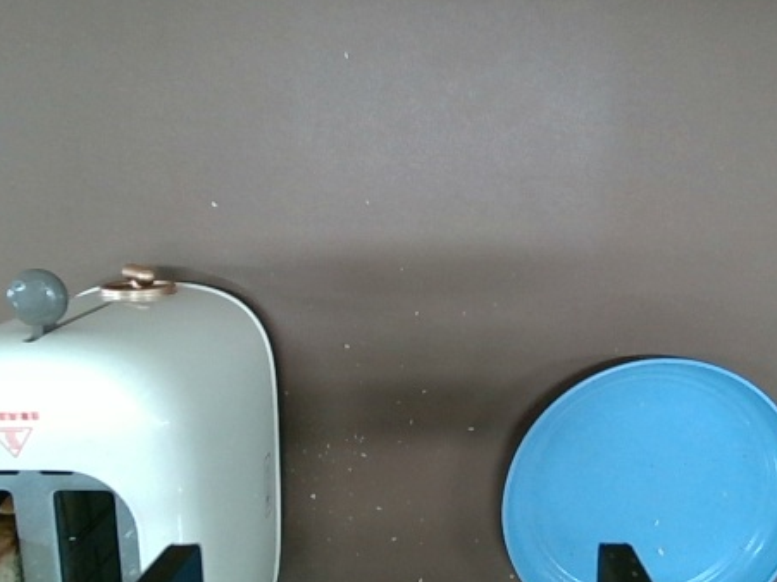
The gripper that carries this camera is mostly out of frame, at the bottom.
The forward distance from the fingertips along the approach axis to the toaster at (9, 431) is 9.7 centimetres.
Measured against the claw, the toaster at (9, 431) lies left.
